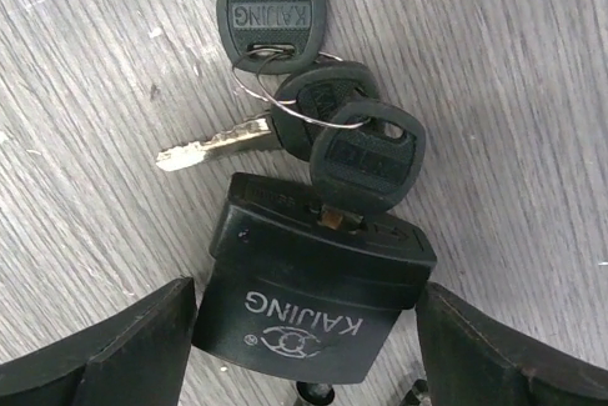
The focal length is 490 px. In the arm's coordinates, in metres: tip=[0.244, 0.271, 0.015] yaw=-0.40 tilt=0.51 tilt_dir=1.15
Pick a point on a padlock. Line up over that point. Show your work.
Padlock: at (308, 291)
Spot straight below the gripper: (304, 290)
Gap right in the image ~ 0.001 m
Gap up in the image ~ 0.011 m
Image right, in the arm's axes = (cos(yaw), sin(yaw)) = (cos(-0.40), sin(-0.40)) = (0.921, -0.389)
Image up, in the arm's axes = (-sin(yaw), cos(yaw)) = (0.389, 0.921)
Move = gap right * image right + gap up * image up = 0.001 * (0.921, -0.389) + 0.011 * (0.389, 0.921) = (0.005, 0.010) m
New position = tip + move = (0.244, 0.271) + (0.005, 0.010) = (0.249, 0.281) m
Length of the move = sqrt(0.005**2 + 0.010**2) = 0.011 m
Lined up already (within 0.02 m)? 0.011 < 0.02, so yes
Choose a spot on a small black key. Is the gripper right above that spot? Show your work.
Small black key: at (363, 169)
Spot straight below the gripper: (304, 290)
Gap right in the image ~ 0.015 m
Gap up in the image ~ 0.042 m
Image right, in the arm's axes = (cos(yaw), sin(yaw)) = (cos(-0.40), sin(-0.40)) = (0.921, -0.389)
Image up, in the arm's axes = (-sin(yaw), cos(yaw)) = (0.389, 0.921)
Move = gap right * image right + gap up * image up = 0.015 * (0.921, -0.389) + 0.042 * (0.389, 0.921) = (0.030, 0.033) m
New position = tip + move = (0.244, 0.271) + (0.030, 0.033) = (0.274, 0.304) m
Length of the move = sqrt(0.030**2 + 0.033**2) = 0.045 m
Lined up (within 0.02 m)? 0.045 >= 0.02, so no
